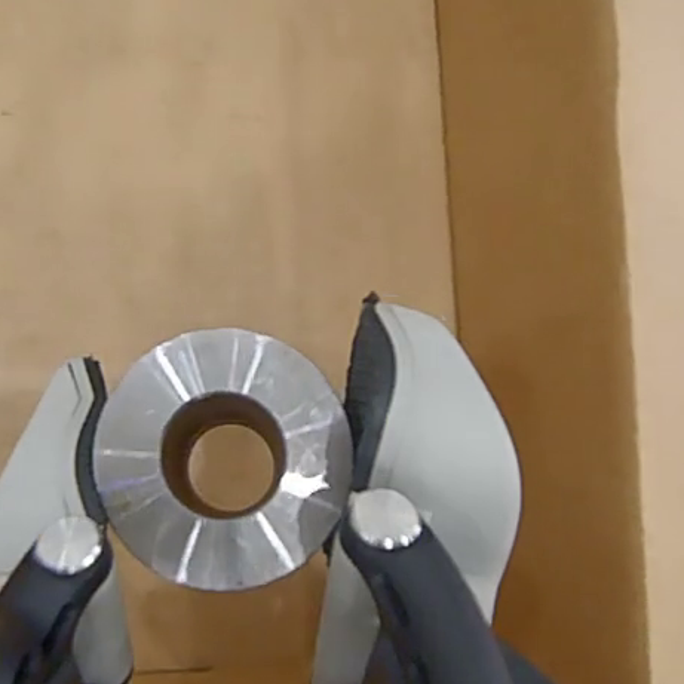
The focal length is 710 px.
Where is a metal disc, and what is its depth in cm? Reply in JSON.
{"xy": [193, 383], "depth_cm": 11.3}
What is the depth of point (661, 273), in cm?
13.7
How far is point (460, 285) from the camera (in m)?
0.195
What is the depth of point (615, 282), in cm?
13.7
